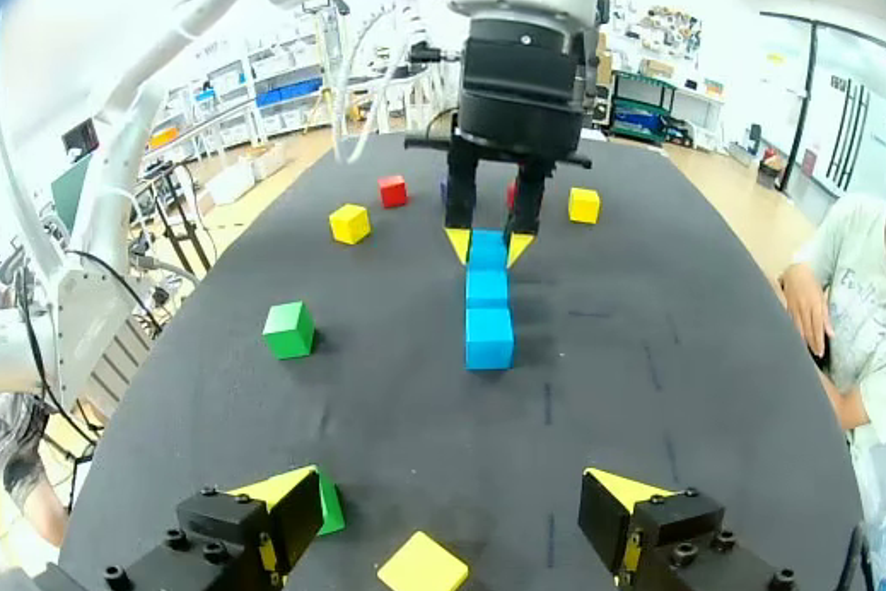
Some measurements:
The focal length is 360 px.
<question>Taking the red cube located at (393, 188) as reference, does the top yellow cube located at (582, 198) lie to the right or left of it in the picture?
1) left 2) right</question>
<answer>2</answer>
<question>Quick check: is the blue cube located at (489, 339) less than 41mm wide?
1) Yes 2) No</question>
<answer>1</answer>
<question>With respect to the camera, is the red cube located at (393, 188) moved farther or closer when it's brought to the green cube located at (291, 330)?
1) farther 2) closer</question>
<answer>2</answer>
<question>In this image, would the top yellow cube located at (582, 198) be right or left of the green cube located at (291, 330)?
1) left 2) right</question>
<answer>2</answer>
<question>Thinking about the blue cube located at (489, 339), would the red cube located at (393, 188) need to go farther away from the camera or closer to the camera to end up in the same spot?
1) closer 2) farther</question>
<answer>1</answer>
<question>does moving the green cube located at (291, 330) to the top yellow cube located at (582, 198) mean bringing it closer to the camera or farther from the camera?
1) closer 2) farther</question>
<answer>2</answer>
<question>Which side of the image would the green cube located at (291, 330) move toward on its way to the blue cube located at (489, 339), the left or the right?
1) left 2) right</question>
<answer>2</answer>
